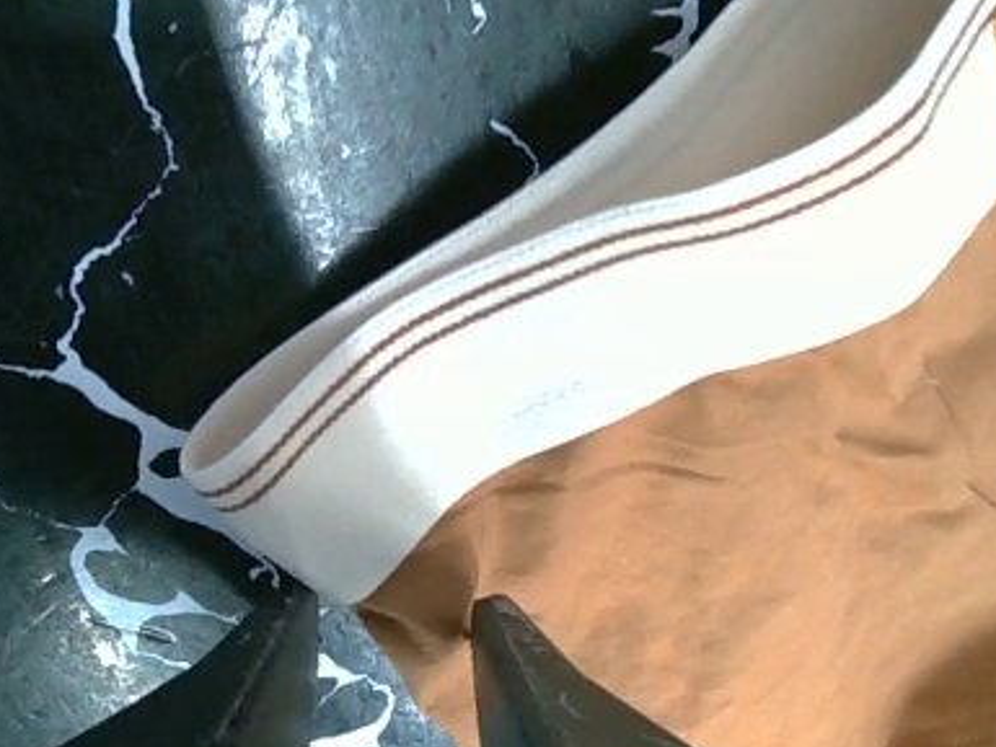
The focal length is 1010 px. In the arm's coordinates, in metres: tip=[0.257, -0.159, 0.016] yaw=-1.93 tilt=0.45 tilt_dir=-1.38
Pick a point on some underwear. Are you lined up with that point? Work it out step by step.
Underwear: at (816, 401)
Spot straight below the gripper: (389, 607)
Gap right in the image ≈ 0.068 m
Gap up in the image ≈ 0.023 m
Image right, in the arm's axes = (cos(yaw), sin(yaw)) = (cos(-1.93), sin(-1.93)) = (-0.352, -0.936)
Image up, in the arm's axes = (-sin(yaw), cos(yaw)) = (0.936, -0.352)
Move = gap right × image right + gap up × image up = 0.068 × (-0.352, -0.936) + 0.023 × (0.936, -0.352) = (-0.002, -0.072) m
Target = tip + move = (0.257, -0.159) + (-0.002, -0.072) = (0.255, -0.231) m
Distance to move = √((-0.002)² + (-0.072)²) = 0.072 m
Lined up (within 0.02 m)? 0.072 ≥ 0.02, so no
